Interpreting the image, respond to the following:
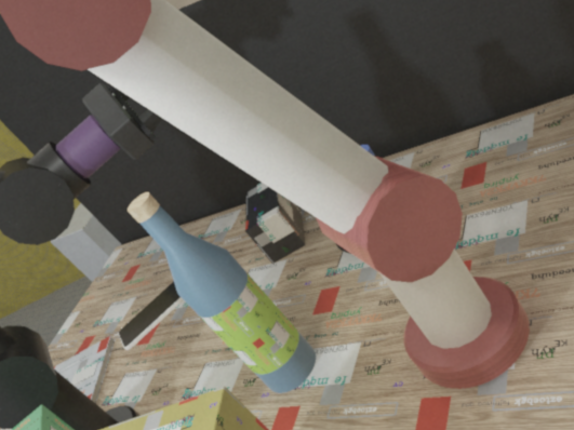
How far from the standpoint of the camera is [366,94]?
3.374 ft

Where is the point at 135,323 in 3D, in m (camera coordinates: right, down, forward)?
(-0.275, 0.197, 1.136)

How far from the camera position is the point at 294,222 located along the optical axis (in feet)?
3.366

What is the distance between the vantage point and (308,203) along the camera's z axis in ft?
1.757

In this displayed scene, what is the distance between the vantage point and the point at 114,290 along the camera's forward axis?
132.6 centimetres

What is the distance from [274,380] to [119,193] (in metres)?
0.769

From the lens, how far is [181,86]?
0.452m

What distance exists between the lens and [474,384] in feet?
2.050

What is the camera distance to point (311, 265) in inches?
37.81

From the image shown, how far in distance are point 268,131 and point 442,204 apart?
0.171m

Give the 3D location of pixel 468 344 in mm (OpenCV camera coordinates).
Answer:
(180, 128, 629)

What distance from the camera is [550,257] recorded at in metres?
0.700

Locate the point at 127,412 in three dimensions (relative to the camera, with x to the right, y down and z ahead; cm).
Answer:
(-22.8, 28.1, 88.9)

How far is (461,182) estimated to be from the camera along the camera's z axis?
0.898 metres

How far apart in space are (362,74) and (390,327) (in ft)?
1.425
